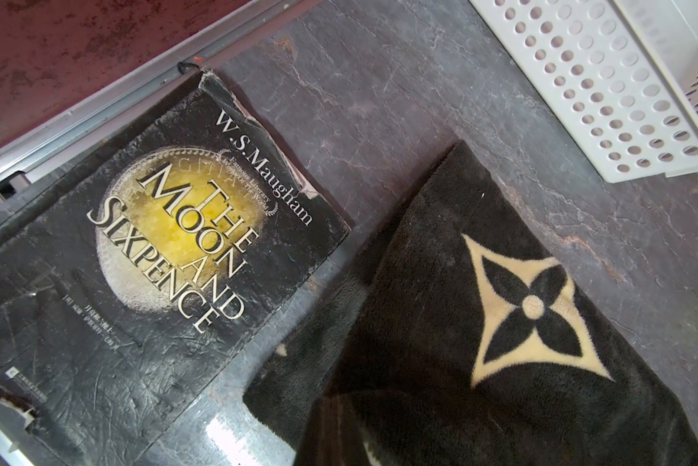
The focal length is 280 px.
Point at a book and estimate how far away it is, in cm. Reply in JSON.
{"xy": [93, 324], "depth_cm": 17.1}
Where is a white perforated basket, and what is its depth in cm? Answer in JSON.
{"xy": [613, 60], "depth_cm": 22.5}
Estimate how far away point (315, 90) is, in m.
0.233
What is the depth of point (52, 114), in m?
0.221
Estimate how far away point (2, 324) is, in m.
0.162
